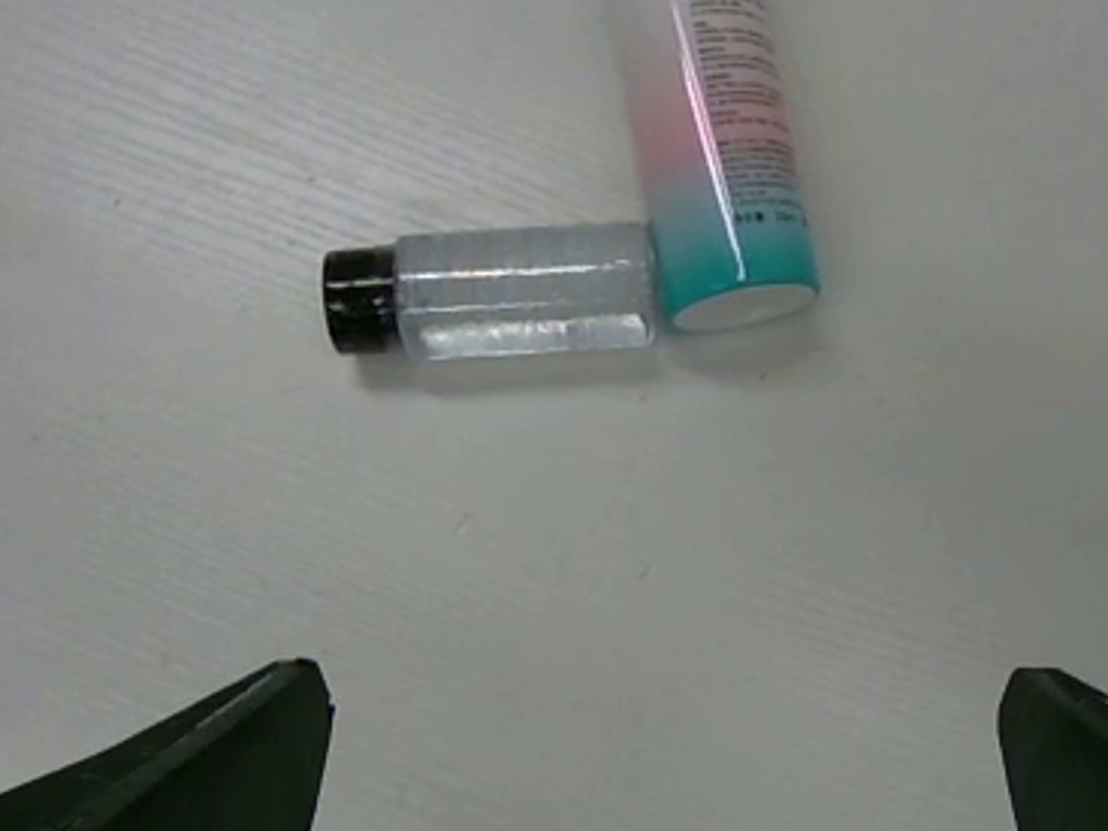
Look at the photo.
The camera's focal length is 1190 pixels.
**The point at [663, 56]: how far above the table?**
3.7 centimetres

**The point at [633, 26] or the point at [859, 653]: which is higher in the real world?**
The point at [633, 26]

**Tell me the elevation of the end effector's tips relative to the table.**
19.3 centimetres

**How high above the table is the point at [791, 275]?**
3.8 centimetres

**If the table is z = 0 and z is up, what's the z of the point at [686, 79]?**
4.0 centimetres

